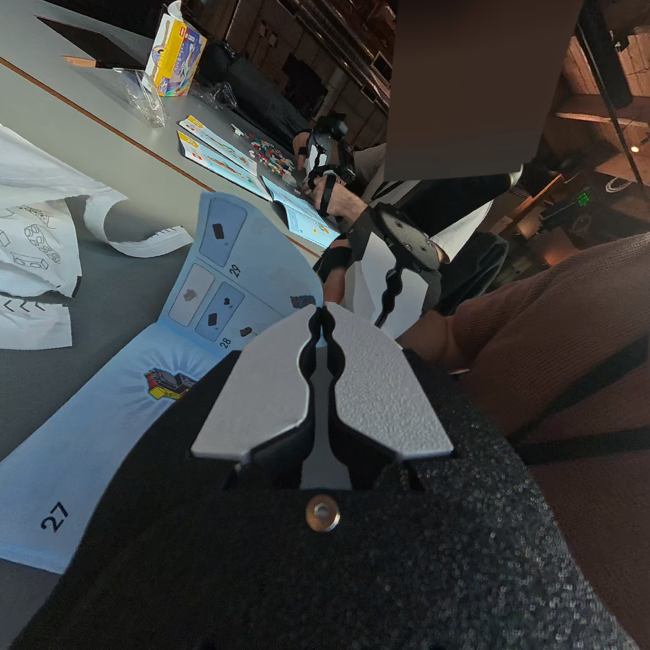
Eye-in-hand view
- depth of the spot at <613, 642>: 4 centimetres
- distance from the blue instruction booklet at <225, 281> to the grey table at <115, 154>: 31 centimetres
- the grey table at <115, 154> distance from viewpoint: 34 centimetres
